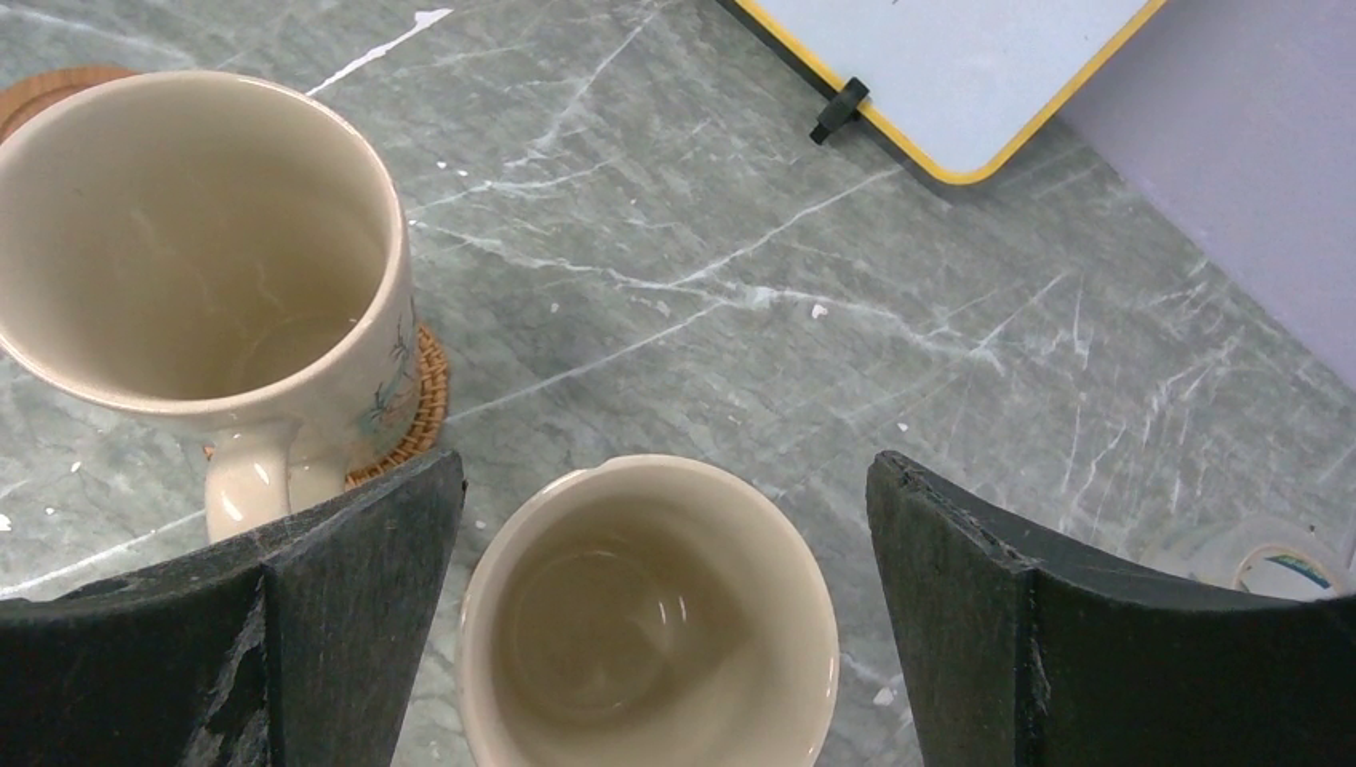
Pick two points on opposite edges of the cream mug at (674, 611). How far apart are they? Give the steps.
Actual span ~ 8.9 cm
Opposite edges: (462, 611), (832, 611)
Span in the image = 832 - 462 = 370 px
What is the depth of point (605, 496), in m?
0.186
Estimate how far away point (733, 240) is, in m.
0.378
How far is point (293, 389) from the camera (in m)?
0.162
